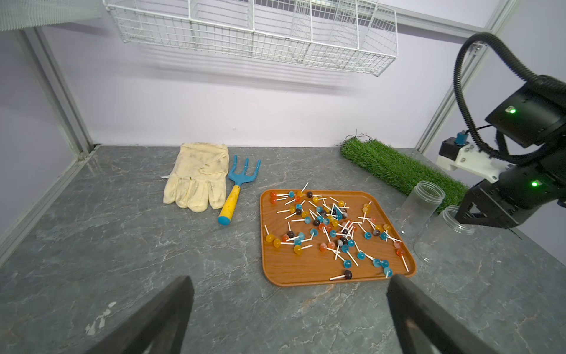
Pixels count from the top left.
If a curtain were drawn across the photo starting from the right edge, would the cream glove be hidden before the centre is?

no

Which side of centre would the cream glove appear on in a copy of this photo wrongly mirrored left-to-right once, right or left?

right

